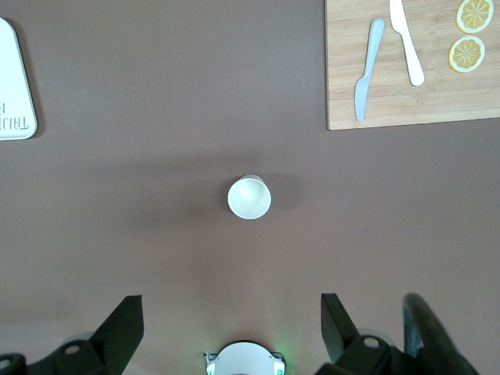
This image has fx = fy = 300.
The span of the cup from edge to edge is 81 millimetres.
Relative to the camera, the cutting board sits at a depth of 546 millimetres.
